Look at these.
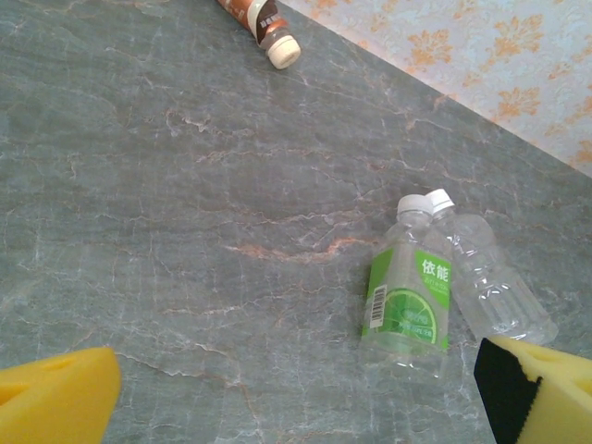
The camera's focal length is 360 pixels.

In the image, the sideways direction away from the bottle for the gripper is left.
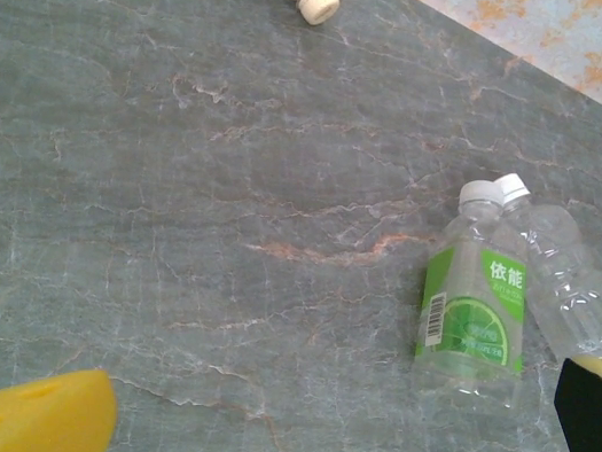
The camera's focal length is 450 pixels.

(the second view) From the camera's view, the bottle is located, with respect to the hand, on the right.
